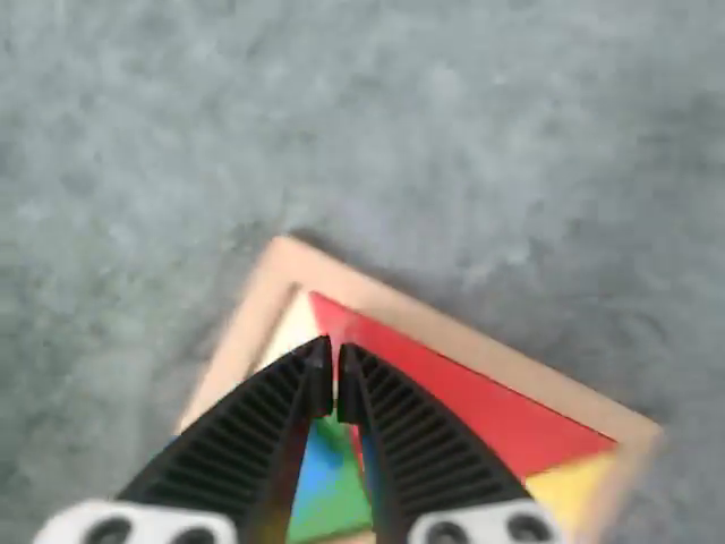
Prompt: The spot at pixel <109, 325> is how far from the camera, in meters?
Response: 0.147 meters

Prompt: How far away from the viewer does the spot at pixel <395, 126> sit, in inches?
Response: 5.6 inches

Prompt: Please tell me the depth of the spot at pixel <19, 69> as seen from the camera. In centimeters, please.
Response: 14.1 centimeters

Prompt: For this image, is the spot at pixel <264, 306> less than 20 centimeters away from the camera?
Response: yes

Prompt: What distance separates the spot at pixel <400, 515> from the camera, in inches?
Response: 3.1 inches

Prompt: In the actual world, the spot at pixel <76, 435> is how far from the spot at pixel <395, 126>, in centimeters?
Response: 12.7 centimeters

